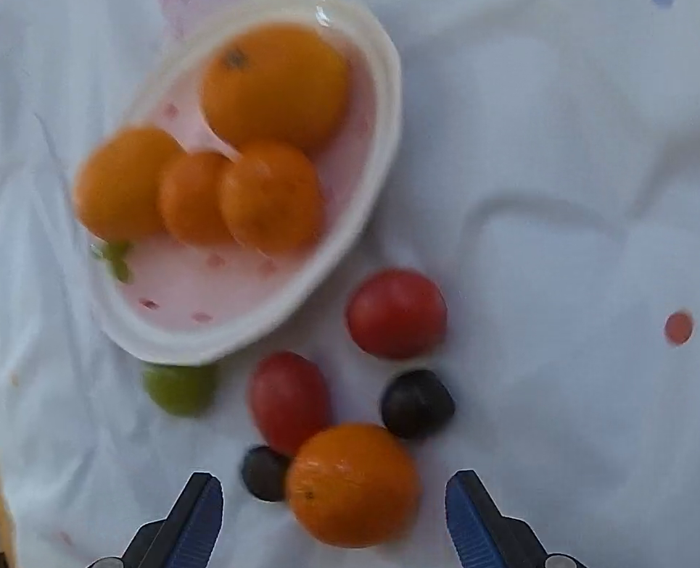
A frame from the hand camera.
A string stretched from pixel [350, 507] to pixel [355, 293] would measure 6.9 centimetres.
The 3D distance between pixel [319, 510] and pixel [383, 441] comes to 3.0 centimetres.
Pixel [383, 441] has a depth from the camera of 13.6 centimetres.
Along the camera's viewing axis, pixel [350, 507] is 12.1 centimetres out.
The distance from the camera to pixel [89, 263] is 22.6 centimetres.
